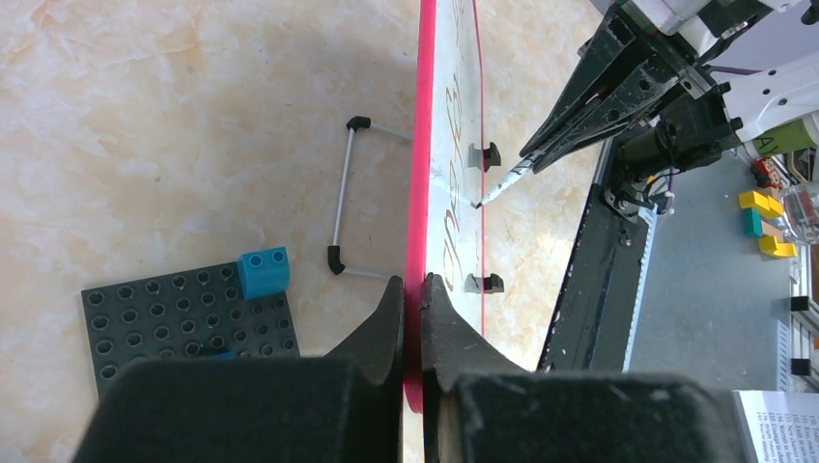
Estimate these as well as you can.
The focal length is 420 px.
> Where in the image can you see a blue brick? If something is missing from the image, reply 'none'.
(265,272)
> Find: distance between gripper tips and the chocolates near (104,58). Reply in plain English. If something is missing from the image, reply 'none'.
none
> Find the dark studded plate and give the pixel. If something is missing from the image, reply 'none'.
(183,318)
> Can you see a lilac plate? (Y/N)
N
